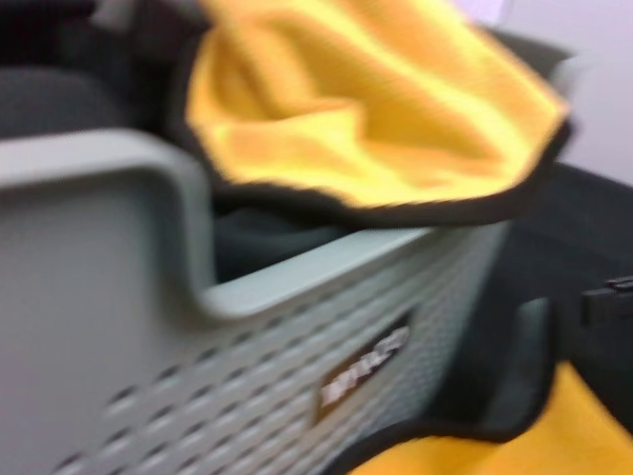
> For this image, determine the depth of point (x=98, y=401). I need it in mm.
107 millimetres
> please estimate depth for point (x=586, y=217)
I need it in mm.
624 millimetres
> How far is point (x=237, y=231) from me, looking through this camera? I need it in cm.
14.4 centimetres
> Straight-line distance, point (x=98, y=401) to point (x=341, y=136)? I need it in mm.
118 millimetres
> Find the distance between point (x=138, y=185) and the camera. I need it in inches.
3.6 inches
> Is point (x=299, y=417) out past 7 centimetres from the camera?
yes
